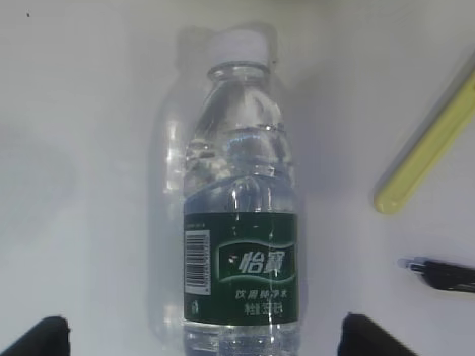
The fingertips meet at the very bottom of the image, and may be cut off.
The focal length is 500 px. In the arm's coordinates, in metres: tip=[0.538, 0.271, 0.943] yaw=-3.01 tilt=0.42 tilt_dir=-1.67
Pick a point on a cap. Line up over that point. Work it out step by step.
Cap: at (231, 46)
Where the gripper would land: (170, 285)
Error right in the image ≈ 0.029 m
Error up in the image ≈ 0.126 m
Image right, in the arm's axes = (cos(yaw), sin(yaw)) = (cos(-3.01), sin(-3.01)) = (-0.991, -0.131)
Image up, in the arm's axes = (-sin(yaw), cos(yaw)) = (0.131, -0.991)
Move = error right × image right + error up × image up = 0.029 × (-0.991, -0.131) + 0.126 × (0.131, -0.991) = (-0.012, -0.129) m
New position = tip + move = (0.538, 0.271) + (-0.012, -0.129) = (0.526, 0.142) m
Length of the move = √((-0.012)² + (-0.129)²) = 0.130 m
Lined up to begin with (within 0.02 m)? 0.130 ≥ 0.02, so no
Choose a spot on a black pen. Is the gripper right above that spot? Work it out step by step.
Black pen: at (442, 276)
Where the gripper would land: (170, 285)
Error right in the image ≈ 0.161 m
Error up in the image ≈ 0.007 m
Image right, in the arm's axes = (cos(yaw), sin(yaw)) = (cos(-3.01), sin(-3.01)) = (-0.991, -0.131)
Image up, in the arm's axes = (-sin(yaw), cos(yaw)) = (0.131, -0.991)
Move = error right × image right + error up × image up = 0.161 × (-0.991, -0.131) + 0.007 × (0.131, -0.991) = (-0.159, -0.028) m
New position = tip + move = (0.538, 0.271) + (-0.159, -0.028) = (0.379, 0.243) m
Length of the move = √((-0.159)² + (-0.028)²) = 0.161 m
Lined up (within 0.02 m)? 0.161 ≥ 0.02, so no
